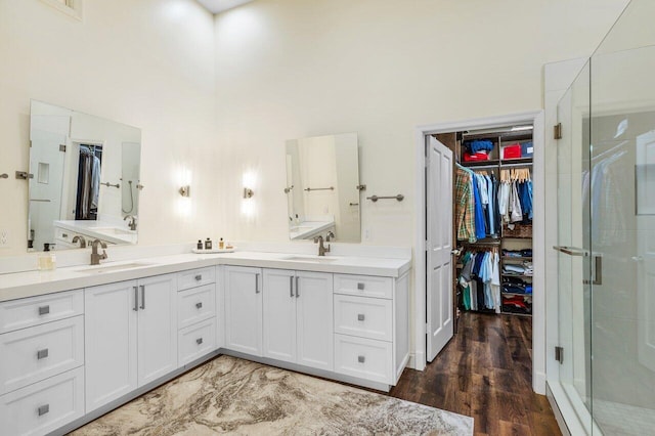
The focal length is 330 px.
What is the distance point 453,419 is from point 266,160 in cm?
298

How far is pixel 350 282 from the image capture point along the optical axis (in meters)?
2.67

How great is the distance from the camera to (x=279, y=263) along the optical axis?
2951 mm

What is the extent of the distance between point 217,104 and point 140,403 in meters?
3.22

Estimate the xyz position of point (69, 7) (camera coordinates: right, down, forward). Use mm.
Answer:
(-2061, -1677, 2658)

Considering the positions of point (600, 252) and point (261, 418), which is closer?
point (600, 252)

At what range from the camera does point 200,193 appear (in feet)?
12.7

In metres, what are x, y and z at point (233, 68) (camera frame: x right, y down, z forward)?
(-1.12, -1.79, 3.99)

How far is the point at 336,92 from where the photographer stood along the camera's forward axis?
339 cm

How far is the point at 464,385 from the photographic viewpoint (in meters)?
2.69

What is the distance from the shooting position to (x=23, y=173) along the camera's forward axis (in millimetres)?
2375

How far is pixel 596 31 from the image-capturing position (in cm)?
244

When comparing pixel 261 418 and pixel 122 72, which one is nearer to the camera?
pixel 261 418

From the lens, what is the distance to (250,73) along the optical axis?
3885 millimetres

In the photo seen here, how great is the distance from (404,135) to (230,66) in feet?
7.71

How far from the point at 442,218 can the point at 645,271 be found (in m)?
1.98

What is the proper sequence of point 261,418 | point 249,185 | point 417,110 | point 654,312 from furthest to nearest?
point 249,185 → point 417,110 → point 261,418 → point 654,312

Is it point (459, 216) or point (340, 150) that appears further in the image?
point (459, 216)

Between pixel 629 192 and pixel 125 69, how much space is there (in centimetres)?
385

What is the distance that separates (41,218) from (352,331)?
2487 mm

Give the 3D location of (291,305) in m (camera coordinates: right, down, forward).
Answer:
(-0.32, 0.76, 2.90)

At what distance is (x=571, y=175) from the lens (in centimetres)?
238

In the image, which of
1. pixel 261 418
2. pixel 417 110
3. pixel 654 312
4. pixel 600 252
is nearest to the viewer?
pixel 654 312
